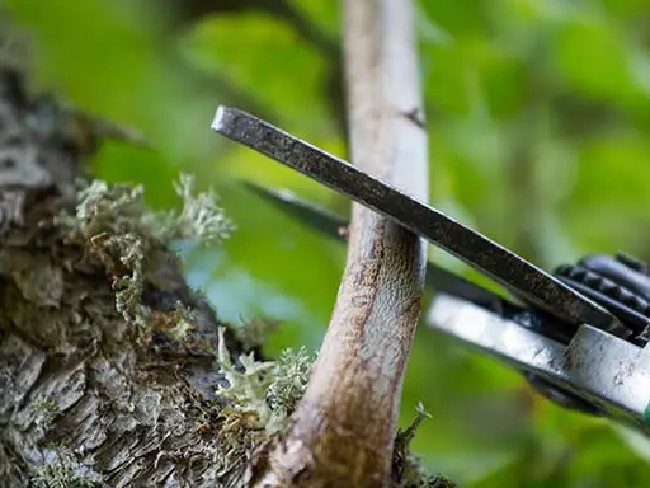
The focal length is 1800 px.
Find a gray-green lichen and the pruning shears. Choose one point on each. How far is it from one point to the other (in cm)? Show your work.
Gray-green lichen: pixel (140, 237), depth ≈ 32.1 cm
Pruning shears: pixel (571, 319), depth ≈ 29.3 cm
Difference in the image plane ≈ 7.5 cm
Depth difference = 32.1 - 29.3 = 2.8 cm
Distance = sqrt(difference in the image plane^2 + depth difference^2) = sqrt(7.5^2 + 2.8^2) = 8.0 cm
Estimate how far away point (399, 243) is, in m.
0.29
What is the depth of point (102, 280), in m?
0.32
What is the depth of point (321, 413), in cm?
26.4
